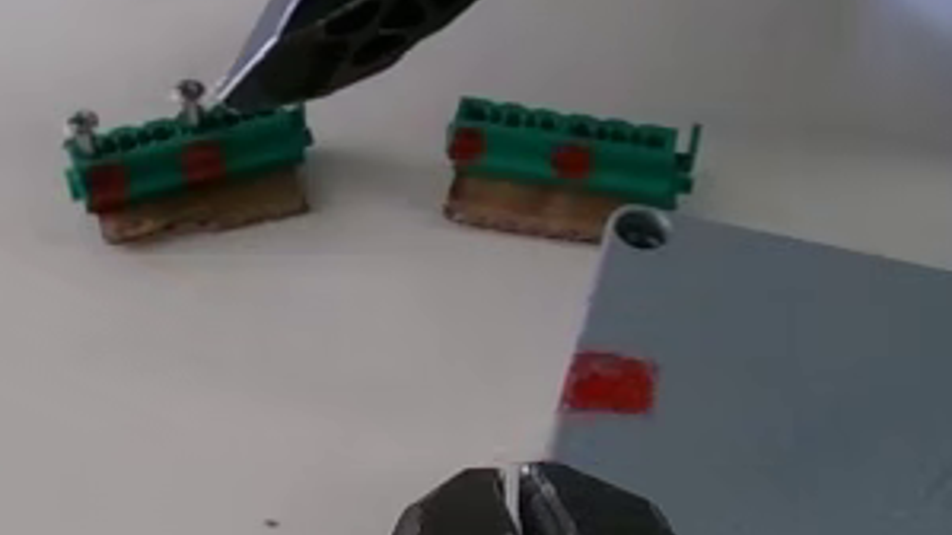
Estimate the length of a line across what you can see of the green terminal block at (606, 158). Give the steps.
True size ≈ 5.0 cm
Edges: (449, 137), (692, 170)
Apparent size = √((692 - 449)² + (170 - 137)²) = 245 px
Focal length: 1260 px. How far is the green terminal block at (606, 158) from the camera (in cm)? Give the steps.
Depth = focal length · true size / apparent size = 1260 · 5.0 / 245 = 25.7 cm
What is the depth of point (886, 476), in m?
0.156
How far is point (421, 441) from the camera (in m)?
0.231
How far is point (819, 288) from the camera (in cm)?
17.5
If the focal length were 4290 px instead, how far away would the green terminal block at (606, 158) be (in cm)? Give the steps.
Depth = focal length · true size / apparent size = 4290 · 5.0 / 245 = 87.6 cm
